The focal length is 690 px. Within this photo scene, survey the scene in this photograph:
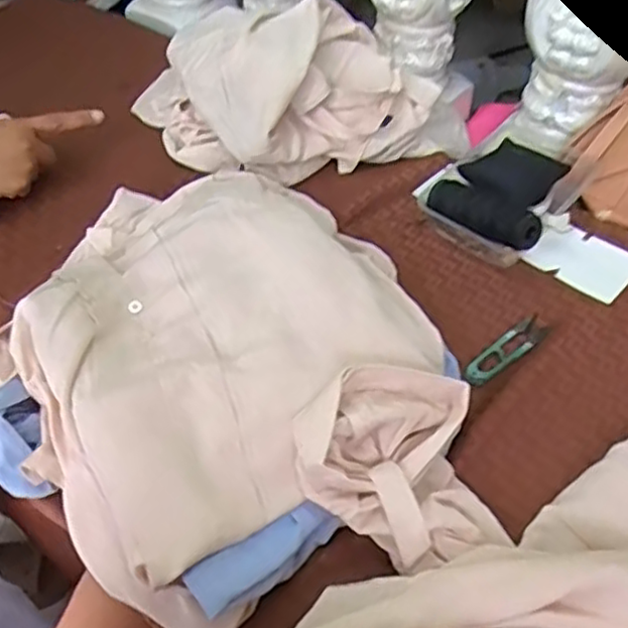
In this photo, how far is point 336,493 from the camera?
0.460 meters

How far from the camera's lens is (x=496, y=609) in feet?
1.360

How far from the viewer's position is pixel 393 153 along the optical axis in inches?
29.20

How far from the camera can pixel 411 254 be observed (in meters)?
0.672

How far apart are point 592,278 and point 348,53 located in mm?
337

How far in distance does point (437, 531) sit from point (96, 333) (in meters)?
0.287

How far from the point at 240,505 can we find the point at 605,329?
36.4cm

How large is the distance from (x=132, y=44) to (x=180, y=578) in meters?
0.899

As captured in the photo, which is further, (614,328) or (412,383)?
(614,328)

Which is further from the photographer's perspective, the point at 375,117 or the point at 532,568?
the point at 375,117

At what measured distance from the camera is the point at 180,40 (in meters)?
0.773

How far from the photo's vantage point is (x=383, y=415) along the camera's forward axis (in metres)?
0.461

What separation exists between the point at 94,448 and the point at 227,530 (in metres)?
0.107

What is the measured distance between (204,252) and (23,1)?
711mm

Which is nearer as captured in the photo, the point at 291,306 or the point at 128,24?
the point at 291,306

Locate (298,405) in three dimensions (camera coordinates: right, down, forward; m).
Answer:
(-0.010, 0.063, 0.476)

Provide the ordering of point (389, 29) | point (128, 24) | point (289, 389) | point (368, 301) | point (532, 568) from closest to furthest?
point (532, 568) → point (289, 389) → point (368, 301) → point (389, 29) → point (128, 24)

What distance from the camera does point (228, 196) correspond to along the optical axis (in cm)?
59.9

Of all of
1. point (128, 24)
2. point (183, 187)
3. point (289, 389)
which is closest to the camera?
point (289, 389)

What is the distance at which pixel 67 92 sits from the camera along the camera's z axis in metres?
1.030

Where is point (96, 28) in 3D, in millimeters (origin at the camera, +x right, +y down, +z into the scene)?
(-335, -439, 1067)

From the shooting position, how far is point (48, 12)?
104.4 centimetres

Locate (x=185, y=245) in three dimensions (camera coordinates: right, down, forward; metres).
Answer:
(-0.107, -0.057, 0.576)
